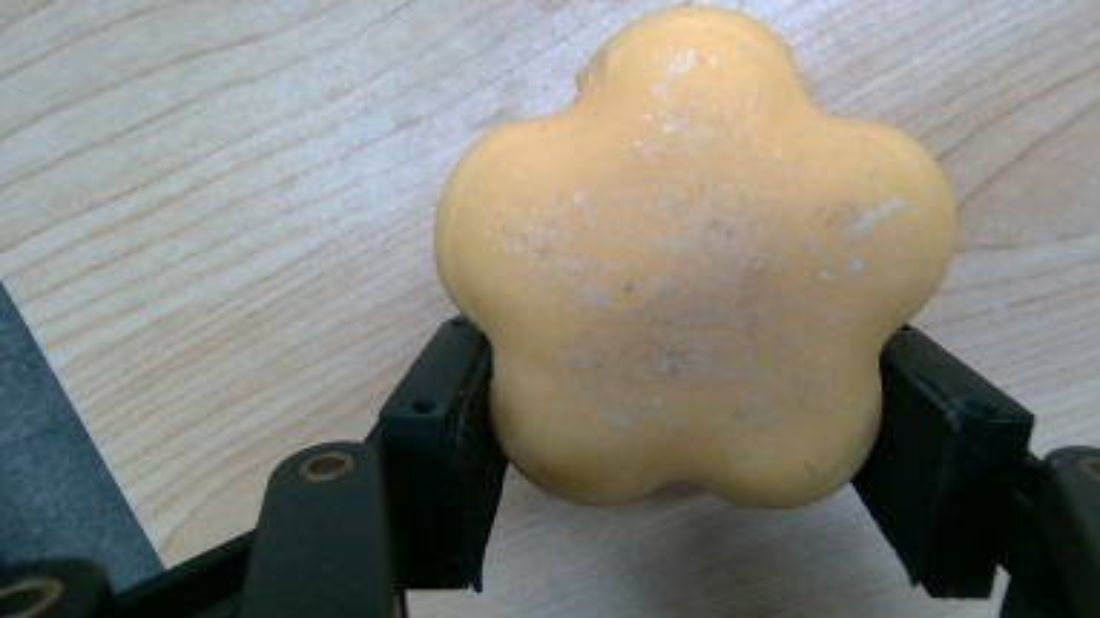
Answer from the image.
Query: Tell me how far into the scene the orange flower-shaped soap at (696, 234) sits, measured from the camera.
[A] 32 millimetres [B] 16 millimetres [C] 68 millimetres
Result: C
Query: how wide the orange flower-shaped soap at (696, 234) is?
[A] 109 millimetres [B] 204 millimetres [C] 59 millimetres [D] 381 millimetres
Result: C
